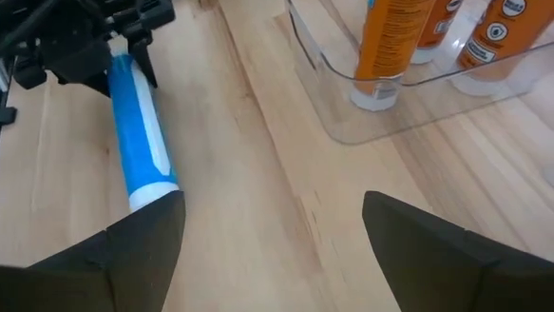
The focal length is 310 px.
How far to the side of the end effector does the label @ x=519, y=12 lie? Use mm. Reply in plain English.

It's 206 mm to the right.

How far to the side of the end effector does the blue tube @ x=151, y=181 lie? Use mm. Reply in plain English.

It's 91 mm to the left.

The label @ x=519, y=12 is how far from the camera? Use mm. Reply in plain English.

Somewhere near 244 mm.

In the wrist cam view, is the label @ x=519, y=12 up or down from where the gripper points, and by how much? Use mm. Reply in plain English.

Nudge it 73 mm up.

Determine the axial distance between the fingertips and the blue tube. Use mm. Reply in plain English.

The blue tube: 136 mm.

